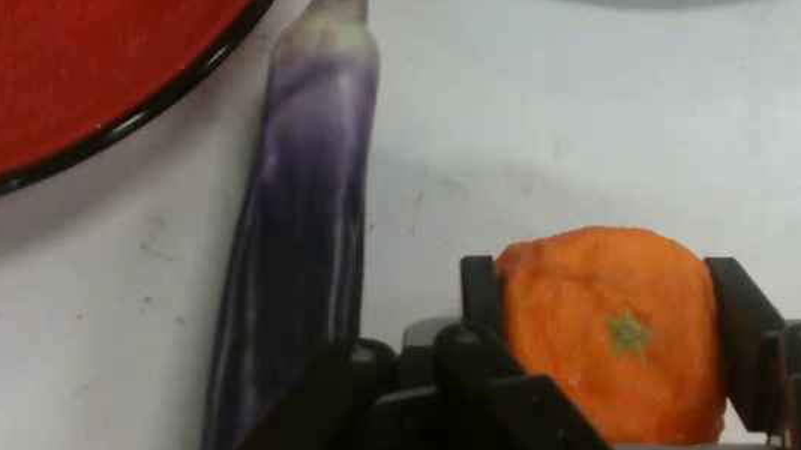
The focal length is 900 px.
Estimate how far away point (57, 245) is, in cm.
24.9
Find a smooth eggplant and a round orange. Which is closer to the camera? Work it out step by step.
Smooth eggplant: pixel (306, 201), depth ~ 21.9 cm
Round orange: pixel (611, 333), depth ~ 15.5 cm
Comparison: 15.5 < 21.9
Closer to the camera: round orange
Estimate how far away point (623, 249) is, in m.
0.17
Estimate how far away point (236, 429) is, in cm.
20.3
